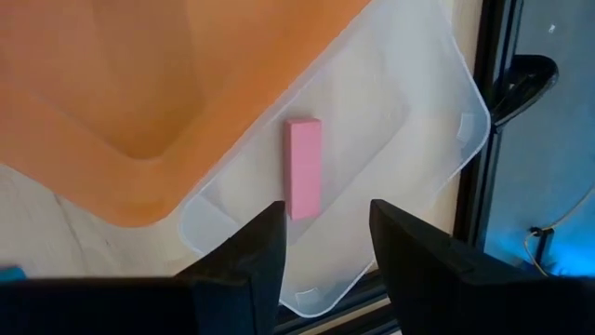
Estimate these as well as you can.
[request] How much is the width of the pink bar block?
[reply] roughly 2.8 centimetres
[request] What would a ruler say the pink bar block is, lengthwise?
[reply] roughly 7.9 centimetres
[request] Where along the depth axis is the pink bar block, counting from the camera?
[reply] roughly 22.3 centimetres
